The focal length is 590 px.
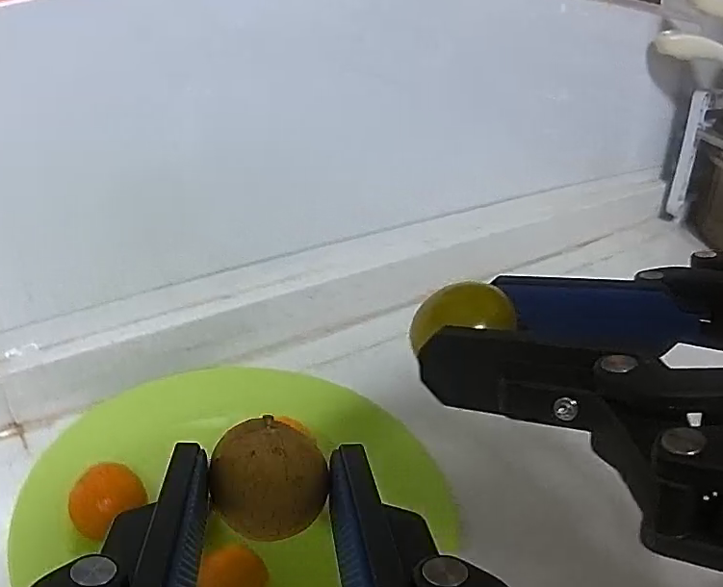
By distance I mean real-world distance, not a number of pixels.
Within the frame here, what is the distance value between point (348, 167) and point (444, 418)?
0.562ft

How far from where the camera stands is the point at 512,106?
1.465 ft

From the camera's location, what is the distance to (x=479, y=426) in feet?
1.16

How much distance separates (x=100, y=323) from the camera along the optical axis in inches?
12.97

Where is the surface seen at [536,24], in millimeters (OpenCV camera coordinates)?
(144, -210, 420)

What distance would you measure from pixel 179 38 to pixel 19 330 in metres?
0.19

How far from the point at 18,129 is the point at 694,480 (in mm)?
300

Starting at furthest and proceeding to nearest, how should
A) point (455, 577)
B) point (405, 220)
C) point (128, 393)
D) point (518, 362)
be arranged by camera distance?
point (405, 220) → point (128, 393) → point (518, 362) → point (455, 577)

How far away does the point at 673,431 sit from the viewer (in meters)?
0.08

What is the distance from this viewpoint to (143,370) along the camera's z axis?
0.35m

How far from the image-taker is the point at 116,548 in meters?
0.09

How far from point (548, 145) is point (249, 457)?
459mm

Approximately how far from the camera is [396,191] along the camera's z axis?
0.42 metres

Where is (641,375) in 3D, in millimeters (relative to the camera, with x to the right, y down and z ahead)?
(49, 14, 94)

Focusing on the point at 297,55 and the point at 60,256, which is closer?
the point at 60,256

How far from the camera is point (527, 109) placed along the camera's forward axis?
458 millimetres

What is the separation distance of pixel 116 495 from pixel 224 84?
222 millimetres

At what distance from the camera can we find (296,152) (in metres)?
0.35

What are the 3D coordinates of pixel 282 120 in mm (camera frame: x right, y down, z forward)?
(-45, -103, 339)

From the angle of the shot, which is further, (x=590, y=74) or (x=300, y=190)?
(x=590, y=74)

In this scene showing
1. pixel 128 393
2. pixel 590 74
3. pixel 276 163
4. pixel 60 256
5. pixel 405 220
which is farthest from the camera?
pixel 590 74

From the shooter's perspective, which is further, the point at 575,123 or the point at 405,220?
the point at 575,123

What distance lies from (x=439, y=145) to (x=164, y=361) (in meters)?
0.24
